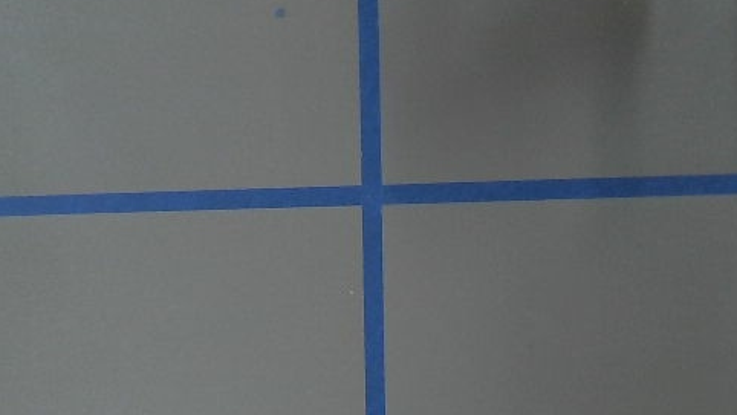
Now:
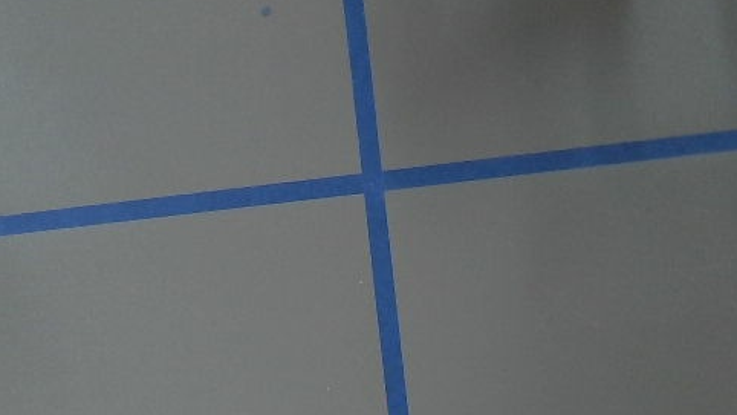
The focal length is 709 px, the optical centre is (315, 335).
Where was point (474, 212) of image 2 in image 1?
[468, 233]
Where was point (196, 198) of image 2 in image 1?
[197, 195]
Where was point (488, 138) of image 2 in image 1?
[489, 161]
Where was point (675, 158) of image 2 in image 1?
[672, 197]
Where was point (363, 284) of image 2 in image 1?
[352, 294]
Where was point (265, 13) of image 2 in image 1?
[278, 13]
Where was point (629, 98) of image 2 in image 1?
[634, 133]
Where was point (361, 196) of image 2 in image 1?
[359, 208]
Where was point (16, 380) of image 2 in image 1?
[12, 357]
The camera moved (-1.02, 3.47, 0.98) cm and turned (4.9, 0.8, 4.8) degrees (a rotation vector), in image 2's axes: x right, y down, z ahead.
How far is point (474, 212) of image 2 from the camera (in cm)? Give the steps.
Same point in image 1: (468, 233)
Lens distortion: small
With the camera's turn undone = (468, 233) rotated by (-4.9, -0.8, -4.8) degrees = (450, 283)
Shift in y = 283 - 212 = 71 px
Pixels from centre = 283 - 335 = -52 px
Depth = (focal length * move down - pixels from centre * move ahead) / shift = (709 * 3.47 - (-52) * 0.98) / 71 = (2460.23 - (-50.96)) / 71 = 2511.19 / 71 = 35.4 cm
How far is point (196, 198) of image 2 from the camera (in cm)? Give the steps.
Same point in image 1: (197, 195)
Lens distortion: small
With the camera's turn undone = (197, 195) rotated by (-4.9, -0.8, -4.8) degrees = (180, 267)
Shift in y = 267 - 198 = 69 px
Pixels from centre = 267 - 335 = -68 px
Depth = (focal length * move down - pixels from centre * move ahead) / shift = (709 * 3.47 - (-68) * 0.98) / 69 = (2460.23 - (-66.64)) / 69 = 2526.87 / 69 = 36.6 cm
